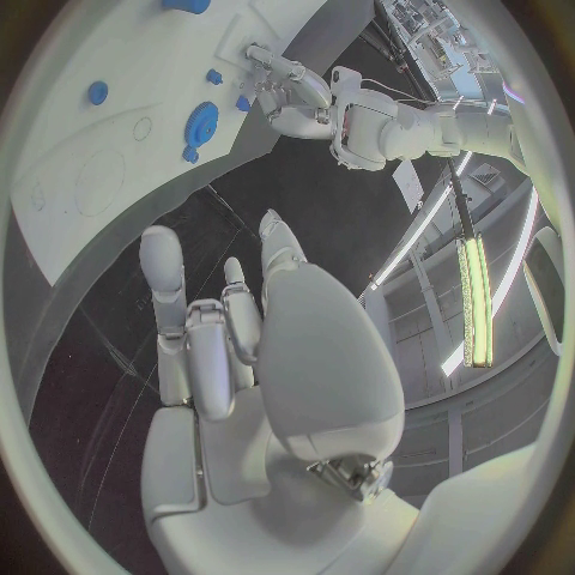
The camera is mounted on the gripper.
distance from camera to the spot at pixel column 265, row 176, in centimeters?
~88.7 centimeters.
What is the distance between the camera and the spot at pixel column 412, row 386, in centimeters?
~180.7 centimeters.
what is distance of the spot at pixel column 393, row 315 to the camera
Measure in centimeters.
~245.0 centimeters.
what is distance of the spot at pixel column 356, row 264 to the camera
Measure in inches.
~44.7 inches.
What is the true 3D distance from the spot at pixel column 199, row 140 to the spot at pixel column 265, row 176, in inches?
~31.1 inches.
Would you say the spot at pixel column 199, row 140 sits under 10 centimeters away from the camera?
No.
